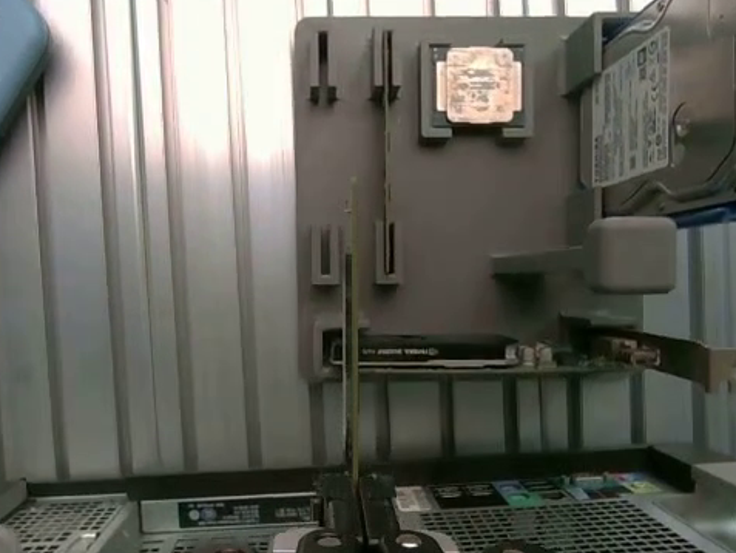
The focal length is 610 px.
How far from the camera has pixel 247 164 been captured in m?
0.367

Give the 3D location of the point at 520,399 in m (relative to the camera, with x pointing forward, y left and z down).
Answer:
(0.380, -0.094, 0.076)

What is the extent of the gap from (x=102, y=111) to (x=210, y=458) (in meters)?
0.220

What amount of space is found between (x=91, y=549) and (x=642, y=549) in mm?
251

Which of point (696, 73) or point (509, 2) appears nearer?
point (696, 73)

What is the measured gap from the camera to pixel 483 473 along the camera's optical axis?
364mm

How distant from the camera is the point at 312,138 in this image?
365mm

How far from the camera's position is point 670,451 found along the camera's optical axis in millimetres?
359

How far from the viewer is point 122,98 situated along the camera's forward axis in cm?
36.1

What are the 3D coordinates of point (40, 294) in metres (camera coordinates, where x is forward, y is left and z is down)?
(0.353, 0.199, 0.011)

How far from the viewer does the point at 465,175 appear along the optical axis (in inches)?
14.58

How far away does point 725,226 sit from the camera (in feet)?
1.296

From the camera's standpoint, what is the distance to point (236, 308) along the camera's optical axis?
1.192 feet

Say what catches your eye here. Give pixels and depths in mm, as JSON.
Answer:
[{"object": "slatted table", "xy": [139, 235], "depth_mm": 360}]

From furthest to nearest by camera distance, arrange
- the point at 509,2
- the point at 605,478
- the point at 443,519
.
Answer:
the point at 509,2, the point at 605,478, the point at 443,519

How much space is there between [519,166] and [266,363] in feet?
0.632

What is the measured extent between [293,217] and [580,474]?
22.6 centimetres

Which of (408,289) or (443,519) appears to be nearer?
(443,519)
